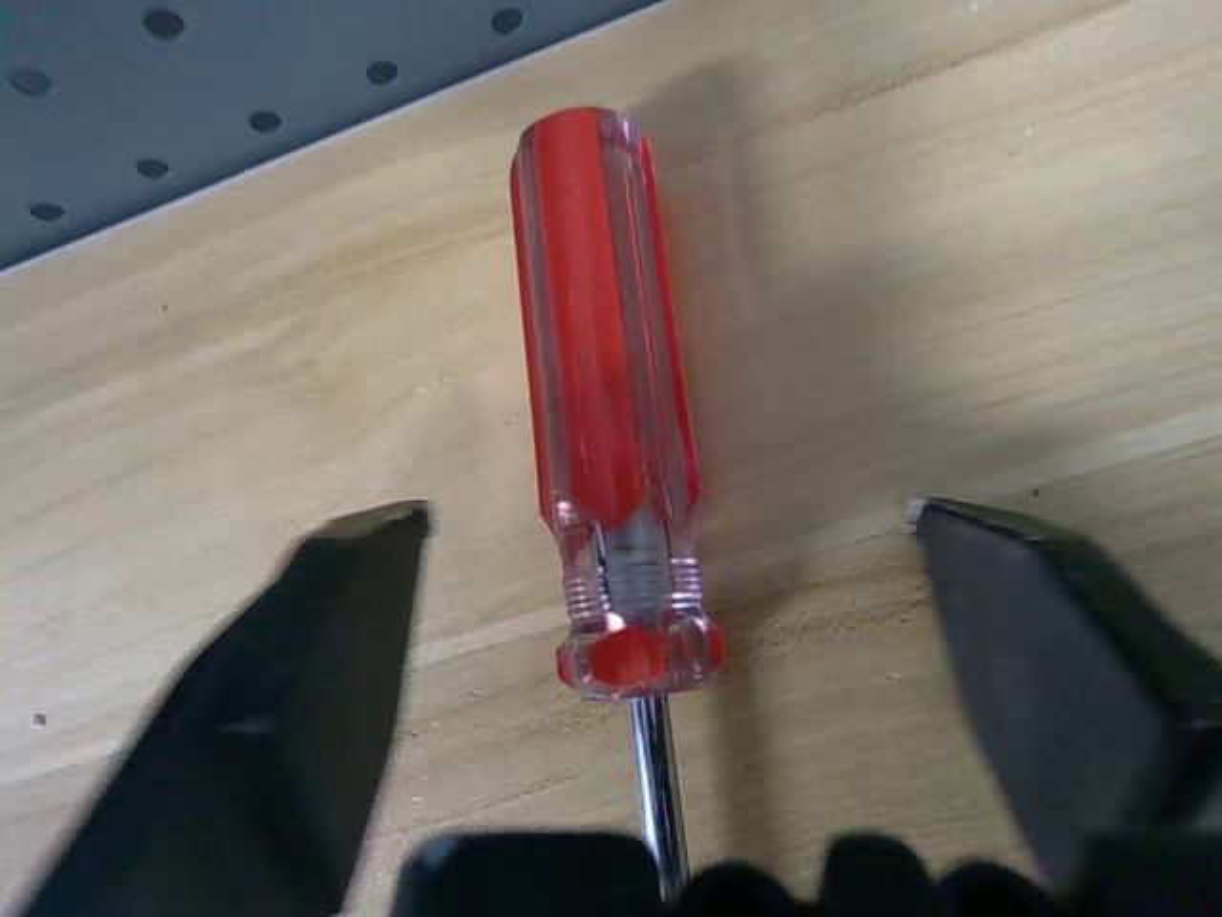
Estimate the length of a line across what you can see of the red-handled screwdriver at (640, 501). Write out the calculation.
Actual size ≈ 2.3 cm
Edge pixels: (540, 515), (697, 494)
Apparent size = √((697 - 540)² + (515 - 494)²) = 158 px
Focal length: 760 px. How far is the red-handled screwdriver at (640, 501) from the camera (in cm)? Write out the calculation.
Depth = focal length × actual size / apparent size = 760 × 2.3 / 158 = 11.1 cm
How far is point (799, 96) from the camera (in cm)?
13.3
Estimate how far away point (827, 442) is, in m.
0.12
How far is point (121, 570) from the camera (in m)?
0.15
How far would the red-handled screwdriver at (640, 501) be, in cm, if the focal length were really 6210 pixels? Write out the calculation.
Depth = focal length × actual size / apparent size = 6210 × 2.3 / 158 = 90.4 cm
